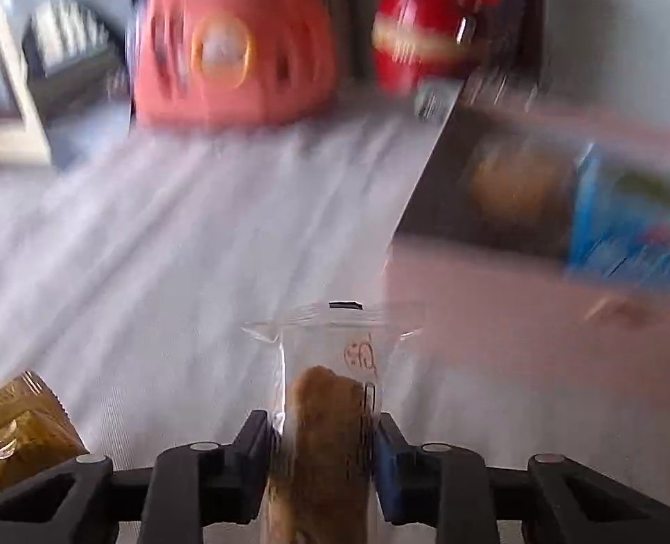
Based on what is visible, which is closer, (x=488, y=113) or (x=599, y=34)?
(x=488, y=113)

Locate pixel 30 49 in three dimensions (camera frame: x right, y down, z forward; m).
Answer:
(-0.986, -0.749, 1.372)

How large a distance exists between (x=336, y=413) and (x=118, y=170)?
41.3cm

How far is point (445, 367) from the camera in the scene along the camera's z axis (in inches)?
10.13

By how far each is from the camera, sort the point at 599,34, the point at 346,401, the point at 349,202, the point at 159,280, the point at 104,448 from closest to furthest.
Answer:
the point at 346,401
the point at 104,448
the point at 159,280
the point at 349,202
the point at 599,34

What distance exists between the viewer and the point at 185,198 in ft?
1.32

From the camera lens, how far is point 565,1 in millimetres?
1169

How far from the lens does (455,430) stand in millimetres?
229

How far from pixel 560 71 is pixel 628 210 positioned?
1275mm

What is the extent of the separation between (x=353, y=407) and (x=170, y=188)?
1.116 ft

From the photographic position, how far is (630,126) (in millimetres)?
325

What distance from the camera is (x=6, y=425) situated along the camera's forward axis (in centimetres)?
16.6

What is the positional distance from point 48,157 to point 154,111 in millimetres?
1576

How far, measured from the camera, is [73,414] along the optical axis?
249 mm

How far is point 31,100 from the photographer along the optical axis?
154.9 cm

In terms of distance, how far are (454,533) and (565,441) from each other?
18.3 centimetres

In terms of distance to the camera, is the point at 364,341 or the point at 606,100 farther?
the point at 606,100

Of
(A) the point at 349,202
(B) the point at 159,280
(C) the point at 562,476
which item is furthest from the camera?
(A) the point at 349,202

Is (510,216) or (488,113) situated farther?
(488,113)

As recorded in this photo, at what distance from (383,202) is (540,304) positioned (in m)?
0.18

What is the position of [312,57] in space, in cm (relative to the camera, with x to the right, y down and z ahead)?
(-1.9, -19.7, 44.6)

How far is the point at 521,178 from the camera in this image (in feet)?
0.95

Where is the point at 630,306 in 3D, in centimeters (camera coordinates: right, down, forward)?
(12.8, 1.3, 19.7)
